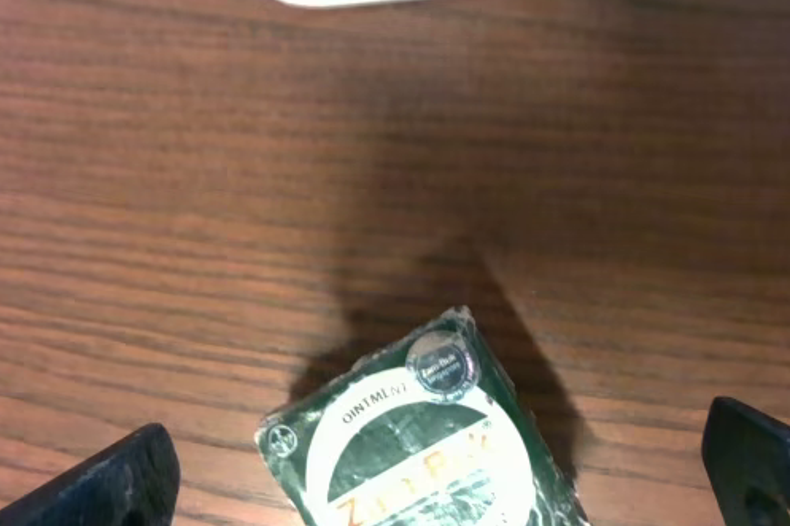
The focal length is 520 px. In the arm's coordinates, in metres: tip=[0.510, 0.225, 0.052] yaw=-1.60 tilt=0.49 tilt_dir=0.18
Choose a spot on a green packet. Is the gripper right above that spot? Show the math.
Green packet: pixel (407, 455)
Going straight down, the gripper lands at: (437, 426)
Offset right in the image ≈ -0.007 m
Offset up in the image ≈ -0.007 m
Image right, in the arm's axes = (cos(yaw), sin(yaw)) = (cos(-1.60), sin(-1.60)) = (-0.029, -1.000)
Image up, in the arm's axes = (-sin(yaw), cos(yaw)) = (1.000, -0.029)
Move = offset right · image right + offset up · image up = -0.007 · (-0.029, -1.000) + (-0.007) · (1.000, -0.029) = (-0.007, 0.007) m
Goal = tip + move = (0.510, 0.225) + (-0.007, 0.007) = (0.503, 0.232) m
Length of the move = √((-0.007)² + 0.007²) = 0.010 m
Lined up (within 0.02 m)? 0.010 < 0.02, so yes
